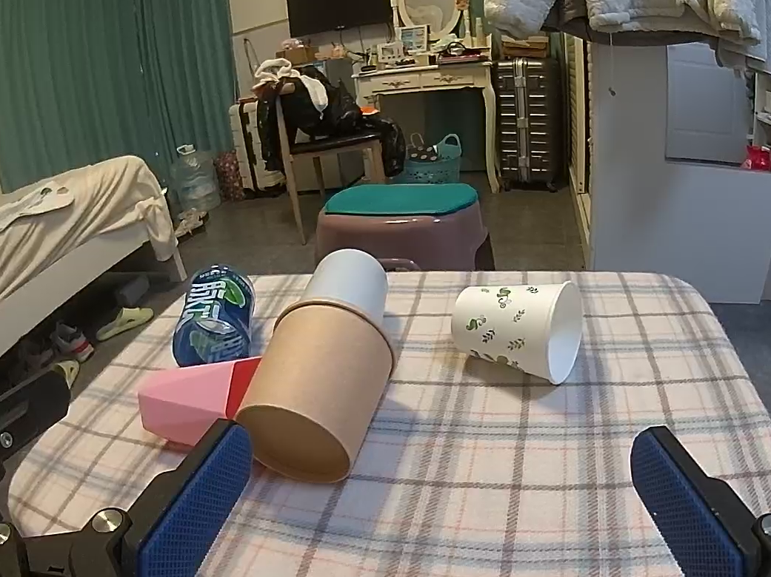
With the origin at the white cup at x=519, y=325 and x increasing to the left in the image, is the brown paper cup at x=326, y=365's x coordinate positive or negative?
positive
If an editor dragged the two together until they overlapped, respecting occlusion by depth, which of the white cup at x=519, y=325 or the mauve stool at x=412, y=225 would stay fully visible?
the white cup
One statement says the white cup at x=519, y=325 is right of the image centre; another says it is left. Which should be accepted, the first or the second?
the first
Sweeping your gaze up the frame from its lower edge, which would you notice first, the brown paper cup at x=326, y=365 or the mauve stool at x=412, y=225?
the brown paper cup
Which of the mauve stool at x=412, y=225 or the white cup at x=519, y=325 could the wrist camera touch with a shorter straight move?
the white cup
